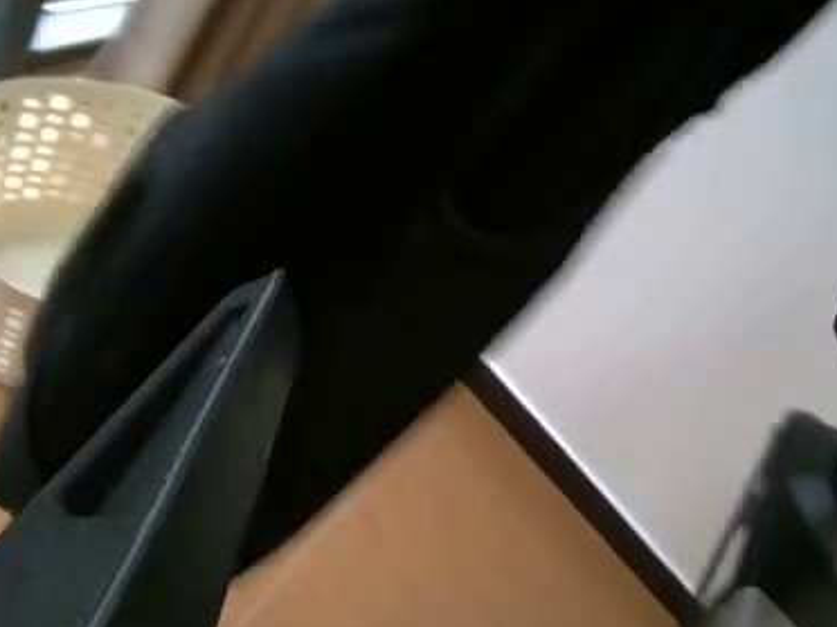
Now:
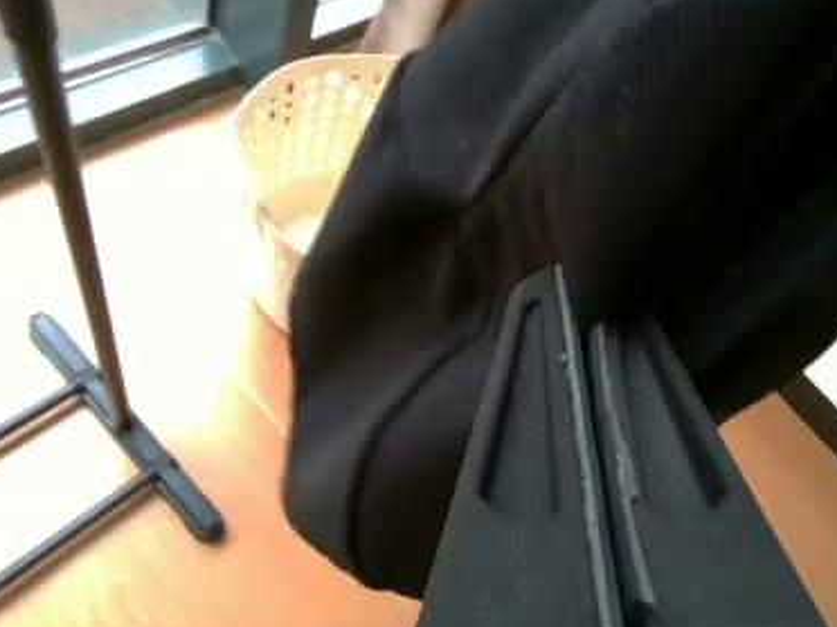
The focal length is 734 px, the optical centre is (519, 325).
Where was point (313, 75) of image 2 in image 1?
[34, 96]
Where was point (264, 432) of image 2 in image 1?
out of view
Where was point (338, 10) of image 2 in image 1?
[61, 25]
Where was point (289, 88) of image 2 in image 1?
[2, 106]
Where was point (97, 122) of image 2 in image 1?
out of view
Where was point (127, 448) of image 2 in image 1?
out of view
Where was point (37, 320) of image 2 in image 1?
out of view
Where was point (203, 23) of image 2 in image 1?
out of view
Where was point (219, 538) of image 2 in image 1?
out of view
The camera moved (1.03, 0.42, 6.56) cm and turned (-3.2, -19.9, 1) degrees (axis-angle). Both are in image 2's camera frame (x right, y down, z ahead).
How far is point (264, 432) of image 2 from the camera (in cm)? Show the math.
Match in image 1: out of view, so can't triangulate
Estimated depth ≈ 112.8 cm
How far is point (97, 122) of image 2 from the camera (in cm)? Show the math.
Match in image 1: out of view, so can't triangulate
Estimated depth ≈ 120.9 cm
